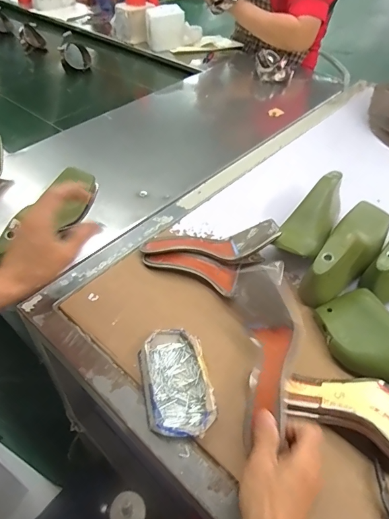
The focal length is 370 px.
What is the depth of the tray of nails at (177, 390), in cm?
45.4
